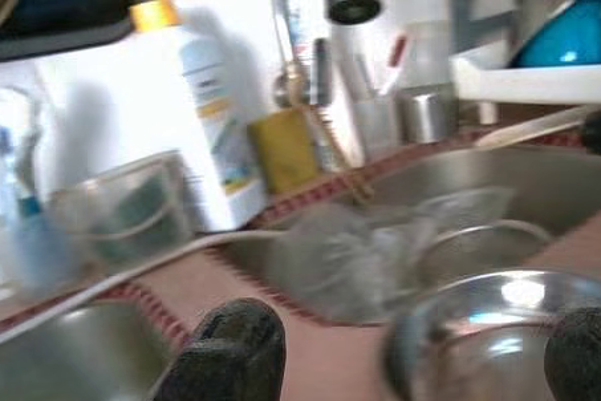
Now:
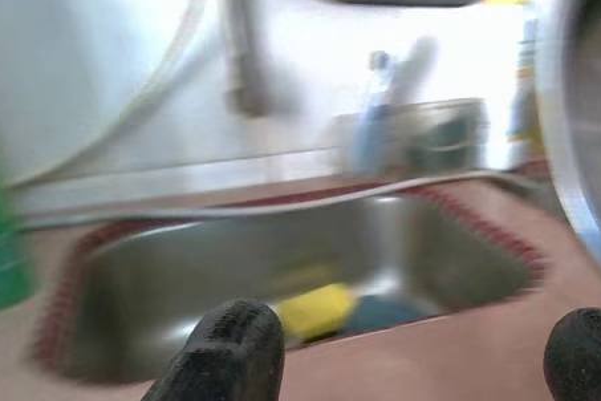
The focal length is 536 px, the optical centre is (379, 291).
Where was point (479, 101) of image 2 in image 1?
[175, 153]
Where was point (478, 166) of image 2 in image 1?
[206, 230]
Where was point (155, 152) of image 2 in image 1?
out of view
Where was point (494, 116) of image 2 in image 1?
[199, 166]
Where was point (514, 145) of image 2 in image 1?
[236, 195]
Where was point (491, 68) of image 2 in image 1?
[171, 111]
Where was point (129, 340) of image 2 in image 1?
out of view
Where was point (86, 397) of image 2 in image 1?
out of view
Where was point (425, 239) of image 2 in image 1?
[146, 350]
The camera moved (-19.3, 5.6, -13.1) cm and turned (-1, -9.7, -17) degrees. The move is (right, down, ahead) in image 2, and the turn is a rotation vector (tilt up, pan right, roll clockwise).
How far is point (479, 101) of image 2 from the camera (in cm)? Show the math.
Same point in image 1: (175, 153)
Lens distortion: small
Corrected for the turn = (175, 153) rotated by (1, 9.7, 17) degrees = (319, 110)
Disparity in x = 319 − 479 = -160 px
Pixels from centre = 319 − 379 = -60 px
Depth = (focal length × move right − pixels from centre × move ahead) / disparity = (536 × (-19.3) − (-60) × (-13.1)) / (-160) = (-10344.8 − 786) / (-160) = -11130.8 / (-160) = 69.6 cm
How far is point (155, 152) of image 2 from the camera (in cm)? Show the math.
Same point in image 1: out of view, so can't triangulate
Depth ≈ 64.0 cm
